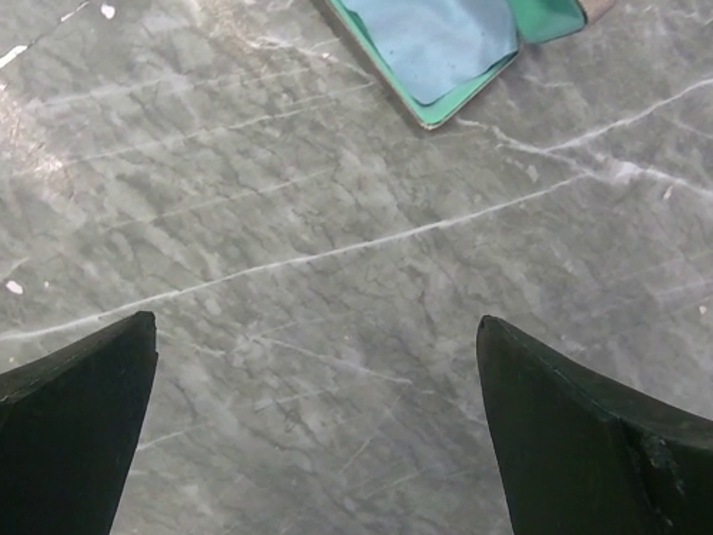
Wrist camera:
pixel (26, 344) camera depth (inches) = 11.0
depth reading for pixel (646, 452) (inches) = 2.7
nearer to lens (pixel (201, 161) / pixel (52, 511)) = pixel (52, 511)
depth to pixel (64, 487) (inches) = 3.9
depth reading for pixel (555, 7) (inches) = 9.1
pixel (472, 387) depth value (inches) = 12.9
